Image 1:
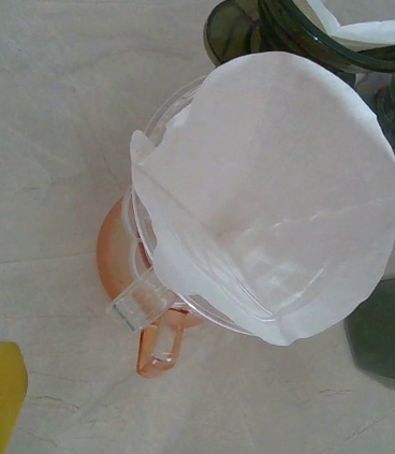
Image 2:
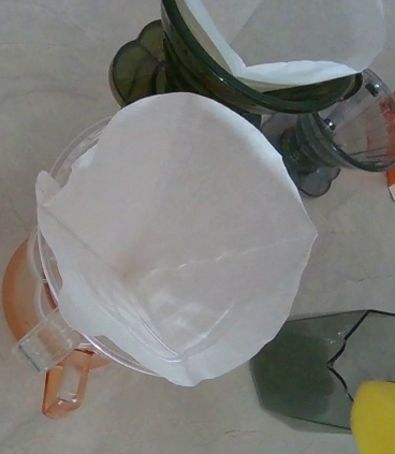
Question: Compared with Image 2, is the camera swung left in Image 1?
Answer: yes

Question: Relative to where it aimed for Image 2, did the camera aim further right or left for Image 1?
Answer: left

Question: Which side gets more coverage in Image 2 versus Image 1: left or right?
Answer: right

